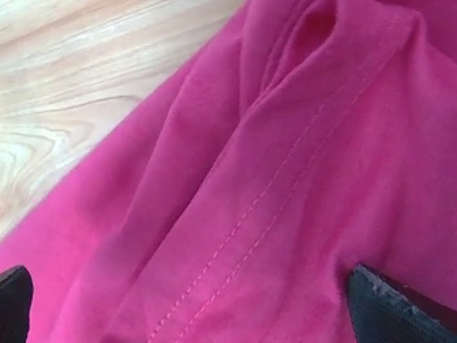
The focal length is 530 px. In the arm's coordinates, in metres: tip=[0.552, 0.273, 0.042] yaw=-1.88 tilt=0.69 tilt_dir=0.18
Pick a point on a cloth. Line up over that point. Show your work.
Cloth: at (411, 110)
Where the gripper would land: (199, 274)
Error right in the image ≈ 0.054 m
Error up in the image ≈ 0.048 m
Image right, in the arm's axes = (cos(yaw), sin(yaw)) = (cos(-1.88), sin(-1.88)) = (-0.304, -0.953)
Image up, in the arm's axes = (-sin(yaw), cos(yaw)) = (0.953, -0.304)
Move = error right * image right + error up * image up = 0.054 * (-0.304, -0.953) + 0.048 * (0.953, -0.304) = (0.029, -0.066) m
Goal = tip + move = (0.552, 0.273) + (0.029, -0.066) = (0.581, 0.207) m
Length of the move = sqrt(0.029^2 + (-0.066)^2) = 0.072 m
Lined up to begin with (within 0.02 m)? 0.072 >= 0.02, so no
